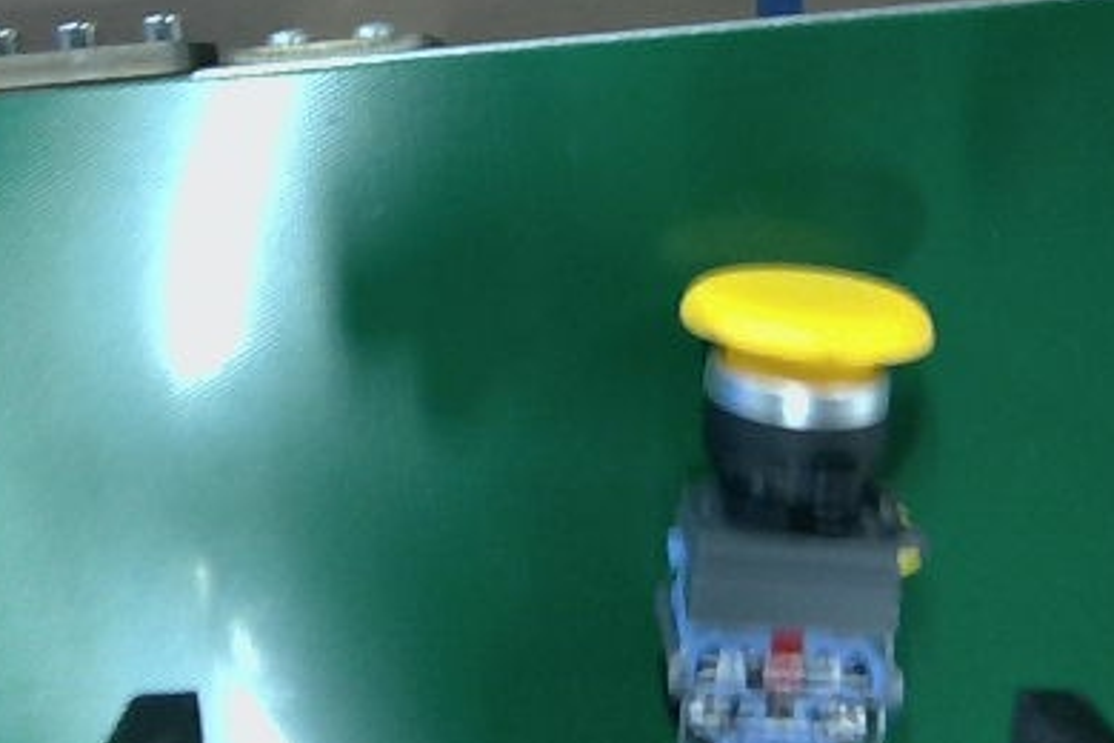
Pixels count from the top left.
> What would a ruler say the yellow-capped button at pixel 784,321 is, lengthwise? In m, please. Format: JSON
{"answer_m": 0.041}
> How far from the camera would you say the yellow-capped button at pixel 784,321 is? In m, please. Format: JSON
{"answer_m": 0.215}
